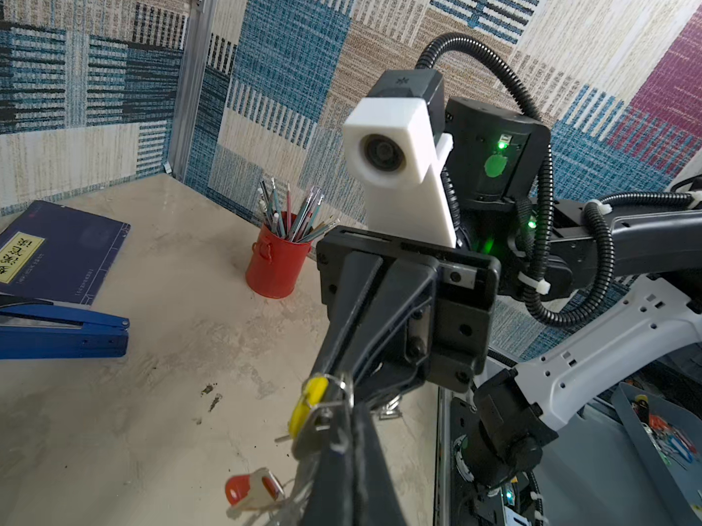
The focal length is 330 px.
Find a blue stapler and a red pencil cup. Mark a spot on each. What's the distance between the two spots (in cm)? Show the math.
Blue stapler: at (16, 328), depth ≈ 34.7 cm
Red pencil cup: at (277, 258), depth ≈ 55.1 cm
Gap in the image plane ≈ 23.3 cm
Depth gap = 55.1 - 34.7 = 20.4 cm
Total distance = √(gap in the image plane² + depth gap²) = √(23.3² + 20.4²) = 31.0 cm
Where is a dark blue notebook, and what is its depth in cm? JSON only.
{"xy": [49, 258], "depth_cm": 45.3}
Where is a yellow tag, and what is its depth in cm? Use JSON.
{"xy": [16, 252], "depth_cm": 43.5}
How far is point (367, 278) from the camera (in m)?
0.17
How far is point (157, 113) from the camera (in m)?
0.72
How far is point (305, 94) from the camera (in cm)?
68.5
